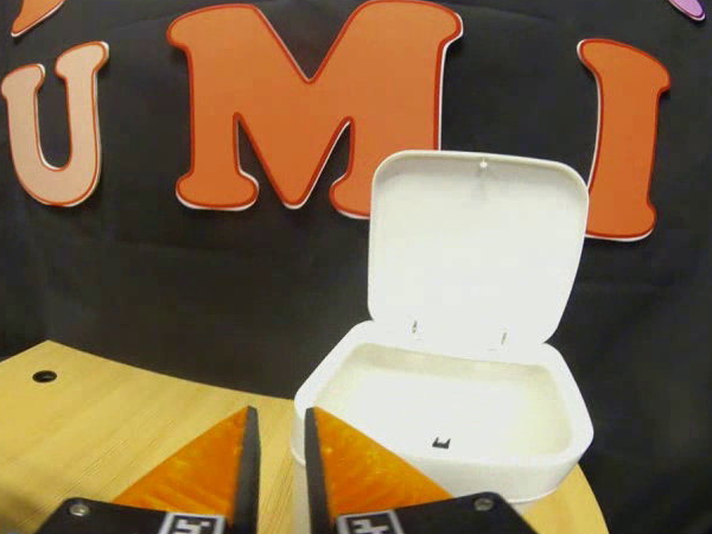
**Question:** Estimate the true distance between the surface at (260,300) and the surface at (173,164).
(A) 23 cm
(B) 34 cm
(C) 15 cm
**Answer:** (A)

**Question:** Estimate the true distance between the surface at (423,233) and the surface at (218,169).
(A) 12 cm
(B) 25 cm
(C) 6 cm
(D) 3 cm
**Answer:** (B)

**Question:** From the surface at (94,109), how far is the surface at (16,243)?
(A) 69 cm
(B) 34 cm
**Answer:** (B)

